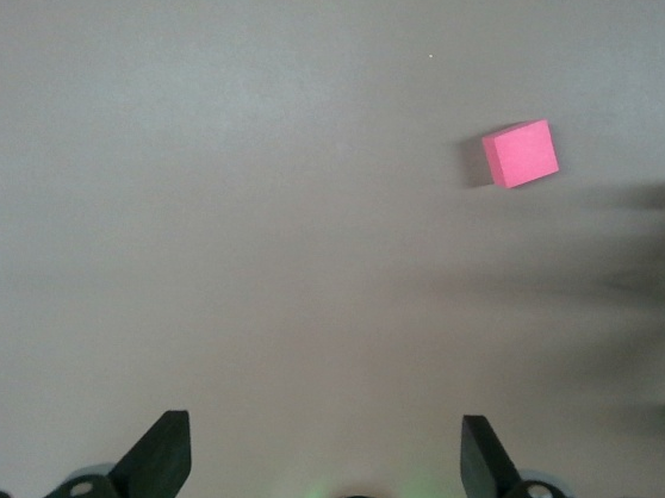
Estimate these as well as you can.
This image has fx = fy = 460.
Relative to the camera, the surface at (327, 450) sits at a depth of 27 inches.
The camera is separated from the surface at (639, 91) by 21 inches.
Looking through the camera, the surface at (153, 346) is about 27 inches away.
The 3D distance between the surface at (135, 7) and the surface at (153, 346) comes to 17 inches.
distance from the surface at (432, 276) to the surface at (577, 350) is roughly 9 inches
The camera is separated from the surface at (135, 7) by 22 inches.
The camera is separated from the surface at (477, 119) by 22 inches.
